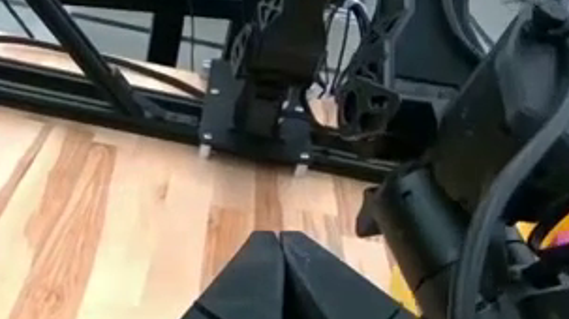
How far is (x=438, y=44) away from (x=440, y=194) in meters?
0.092

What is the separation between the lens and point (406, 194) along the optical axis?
0.292 m

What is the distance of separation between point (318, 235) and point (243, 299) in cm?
52.6

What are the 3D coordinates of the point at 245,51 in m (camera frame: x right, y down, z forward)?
(-0.042, -0.112, 0.634)

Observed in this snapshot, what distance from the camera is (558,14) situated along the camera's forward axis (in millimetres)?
249

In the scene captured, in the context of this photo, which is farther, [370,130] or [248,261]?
[370,130]

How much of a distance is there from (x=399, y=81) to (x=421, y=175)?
56 mm

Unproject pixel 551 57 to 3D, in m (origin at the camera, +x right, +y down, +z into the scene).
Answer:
(0.101, -0.039, 0.243)

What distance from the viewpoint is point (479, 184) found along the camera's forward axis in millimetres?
252

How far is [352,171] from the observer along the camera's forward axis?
2.293ft

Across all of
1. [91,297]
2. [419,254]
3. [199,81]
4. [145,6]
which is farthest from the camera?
[145,6]

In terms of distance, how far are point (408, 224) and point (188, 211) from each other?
1.058ft

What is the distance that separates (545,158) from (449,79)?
0.372 feet

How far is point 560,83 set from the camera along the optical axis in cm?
23.4

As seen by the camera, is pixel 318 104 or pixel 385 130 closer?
pixel 385 130

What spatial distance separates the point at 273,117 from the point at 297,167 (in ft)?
0.203

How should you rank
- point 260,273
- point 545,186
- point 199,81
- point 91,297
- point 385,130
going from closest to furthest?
point 260,273, point 545,186, point 385,130, point 91,297, point 199,81

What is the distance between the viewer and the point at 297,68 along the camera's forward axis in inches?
24.15

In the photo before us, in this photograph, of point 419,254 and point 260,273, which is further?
point 419,254

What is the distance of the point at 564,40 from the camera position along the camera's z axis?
247 millimetres

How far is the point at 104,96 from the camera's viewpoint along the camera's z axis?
0.648m

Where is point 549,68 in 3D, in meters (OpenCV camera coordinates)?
(0.098, -0.034, 0.239)

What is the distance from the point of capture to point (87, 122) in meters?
0.653
